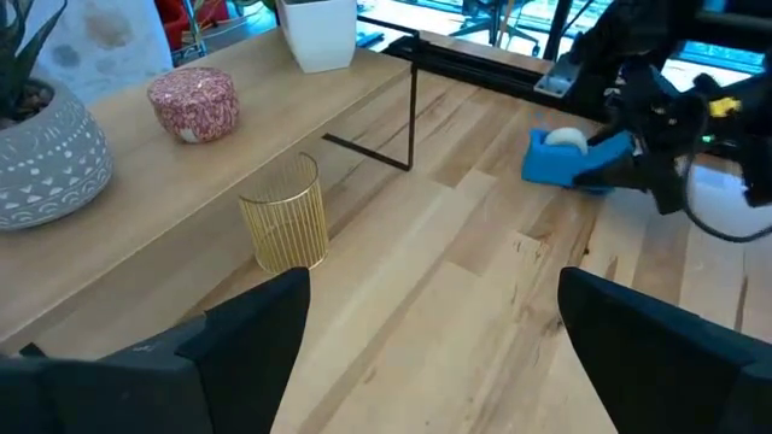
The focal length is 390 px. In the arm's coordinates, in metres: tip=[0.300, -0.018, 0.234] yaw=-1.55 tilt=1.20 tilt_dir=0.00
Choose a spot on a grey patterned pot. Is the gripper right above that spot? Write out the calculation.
Grey patterned pot: at (35, 152)
Spot straight below the gripper: below the picture
Gap right in the picture ≈ -0.204 m
Gap up in the picture ≈ 0.114 m
Picture right, in the arm's axes = (cos(yaw), sin(yaw)) = (cos(-1.55), sin(-1.55)) = (0.021, -1.000)
Picture up, in the arm's axes = (-sin(yaw), cos(yaw)) = (1.000, 0.021)
Move = gap right · picture right + gap up · picture up = -0.204 · (0.021, -1.000) + 0.114 · (1.000, 0.021) = (0.110, 0.206) m
Goal = tip + move = (0.300, -0.018) + (0.110, 0.206) = (0.410, 0.188) m
Distance to move = √(0.110² + 0.206²) = 0.234 m
Lined up (within 0.02 m)? 0.234 ≥ 0.02, so no
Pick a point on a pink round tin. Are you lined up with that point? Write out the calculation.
Pink round tin: at (193, 103)
Spot straight below the gripper: below the picture
Gap right in the picture ≈ -0.154 m
Gap up in the picture ≈ 0.202 m
Picture right, in the arm's axes = (cos(yaw), sin(yaw)) = (cos(-1.55), sin(-1.55)) = (0.021, -1.000)
Picture up, in the arm's axes = (-sin(yaw), cos(yaw)) = (1.000, 0.021)
Move = gap right · picture right + gap up · picture up = -0.154 · (0.021, -1.000) + 0.202 · (1.000, 0.021) = (0.199, 0.158) m
Goal = tip + move = (0.300, -0.018) + (0.199, 0.158) = (0.499, 0.140) m
Distance to move = √(0.199² + 0.158²) = 0.254 m
Lined up (within 0.02 m)? 0.254 ≥ 0.02, so no
